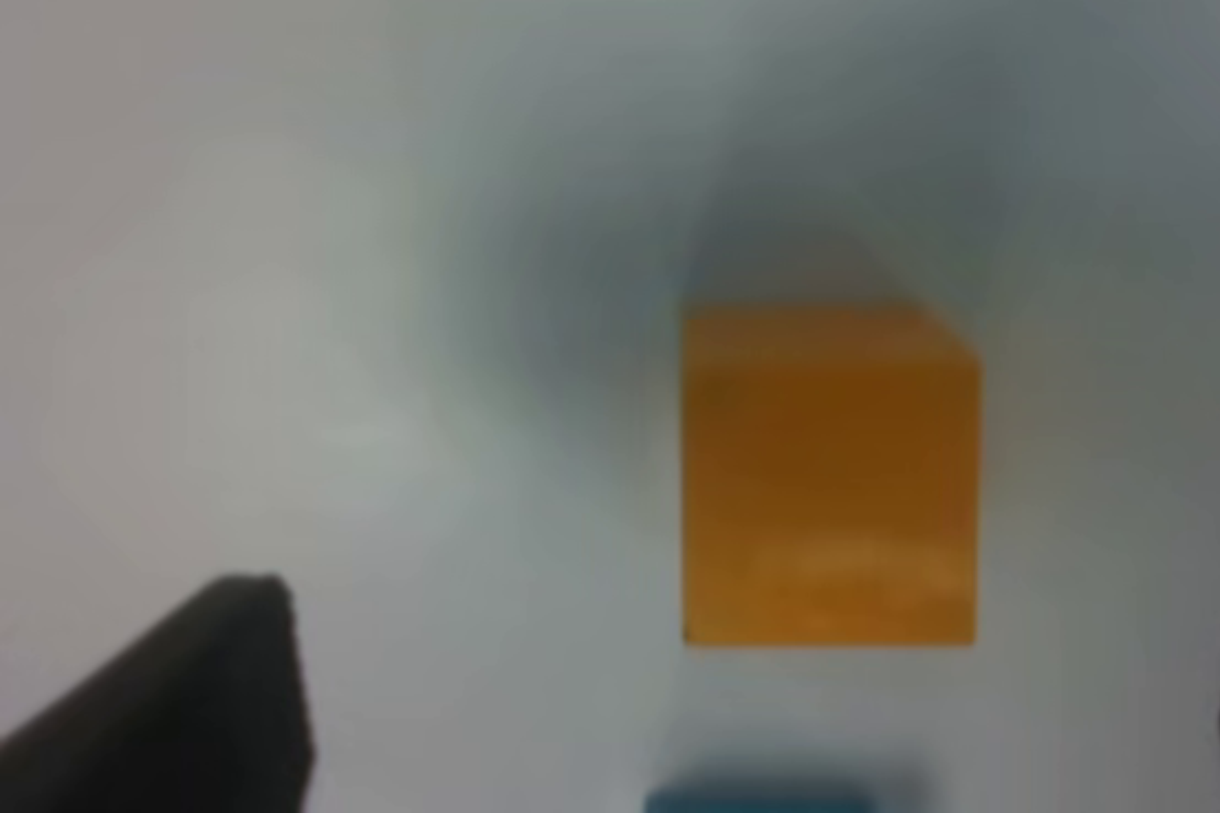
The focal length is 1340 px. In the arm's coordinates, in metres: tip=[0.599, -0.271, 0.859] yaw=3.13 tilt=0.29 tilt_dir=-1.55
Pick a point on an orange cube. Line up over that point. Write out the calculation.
Orange cube: pixel (831, 474)
Going straight down, the gripper lands at: (716, 457)
Offset right in the image ≈ 0.016 m
Offset up in the image ≈ -0.003 m
Image right, in the arm's axes = (cos(yaw), sin(yaw)) = (cos(3.13), sin(3.13)) = (-1.000, 0.012)
Image up, in the arm's axes = (-sin(yaw), cos(yaw)) = (-0.012, -1.000)
Move = offset right × image right + offset up × image up = 0.016 × (-1.000, 0.012) + (-0.003) × (-0.012, -1.000) = (-0.016, 0.003) m
New position = tip + move = (0.599, -0.271) + (-0.016, 0.003) = (0.583, -0.268) m
Distance to move = √((-0.016)² + 0.003²) = 0.016 m
Already lined up (within 0.02 m)? 0.016 < 0.02, so yes
